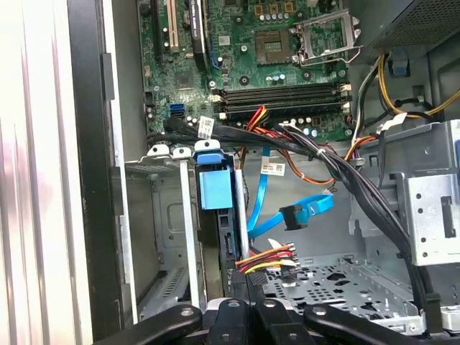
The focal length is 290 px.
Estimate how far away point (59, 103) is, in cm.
35.9
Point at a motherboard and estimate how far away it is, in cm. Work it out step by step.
Position in the image: (221, 59)
Edge pixels: (143, 70), (346, 70)
Size in pixels = 346 - 143 = 203 px
Physical size ≈ 24.4 cm
Depth = focal length · physical size / size in pixels = 290 · 24.4 / 203 = 34.9 cm
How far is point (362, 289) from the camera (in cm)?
26.2
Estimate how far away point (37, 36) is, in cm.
36.0
